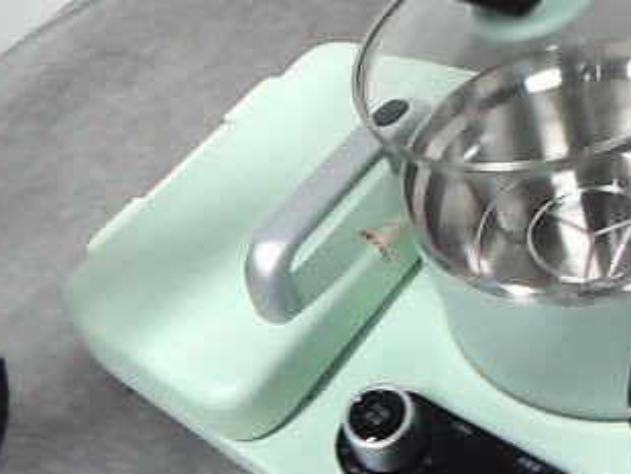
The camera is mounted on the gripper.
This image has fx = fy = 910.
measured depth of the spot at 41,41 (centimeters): 94
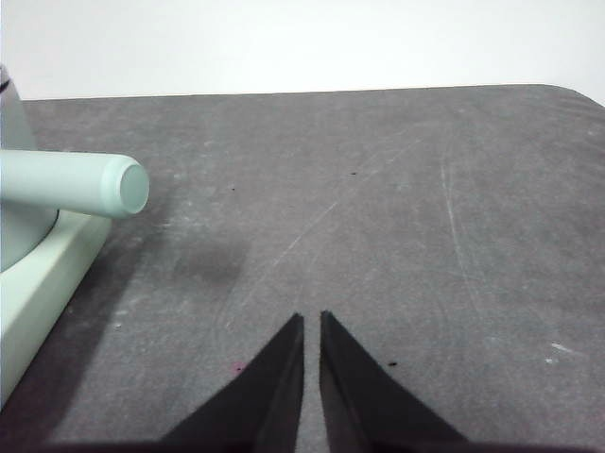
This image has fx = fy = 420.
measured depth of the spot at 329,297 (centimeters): 30
